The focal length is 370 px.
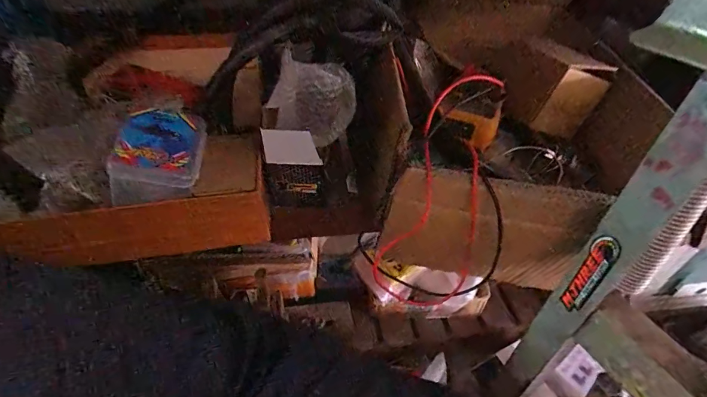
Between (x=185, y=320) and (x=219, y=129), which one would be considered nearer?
(x=219, y=129)

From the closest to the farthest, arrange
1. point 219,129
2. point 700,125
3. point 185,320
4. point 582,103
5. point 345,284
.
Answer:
1. point 700,125
2. point 219,129
3. point 582,103
4. point 185,320
5. point 345,284

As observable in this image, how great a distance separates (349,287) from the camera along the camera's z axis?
0.708 metres

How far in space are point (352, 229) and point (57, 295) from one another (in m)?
0.452

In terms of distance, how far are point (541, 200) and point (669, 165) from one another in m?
0.093

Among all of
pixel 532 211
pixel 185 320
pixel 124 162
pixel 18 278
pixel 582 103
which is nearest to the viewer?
pixel 124 162

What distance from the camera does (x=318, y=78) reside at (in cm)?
32.5

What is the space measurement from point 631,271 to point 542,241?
0.246ft

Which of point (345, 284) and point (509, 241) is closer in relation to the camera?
point (509, 241)

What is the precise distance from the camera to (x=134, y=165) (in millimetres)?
291

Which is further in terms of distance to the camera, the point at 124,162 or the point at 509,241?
the point at 509,241

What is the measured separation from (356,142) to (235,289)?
1.322 ft

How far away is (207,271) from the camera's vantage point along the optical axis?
0.599 m

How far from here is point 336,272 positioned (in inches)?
28.08

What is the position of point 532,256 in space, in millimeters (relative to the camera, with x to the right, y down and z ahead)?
(182, 59, 382)

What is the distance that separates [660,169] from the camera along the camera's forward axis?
9.77 inches

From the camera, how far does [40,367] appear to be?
0.537 metres

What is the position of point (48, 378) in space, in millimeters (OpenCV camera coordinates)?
(-443, 262, 543)

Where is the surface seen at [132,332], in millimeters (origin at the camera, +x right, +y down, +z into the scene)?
(-348, 210, 589)

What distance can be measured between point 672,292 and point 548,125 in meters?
0.520

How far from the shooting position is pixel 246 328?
661 millimetres

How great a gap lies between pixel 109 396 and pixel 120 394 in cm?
1.4

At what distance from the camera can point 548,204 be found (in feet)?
1.059
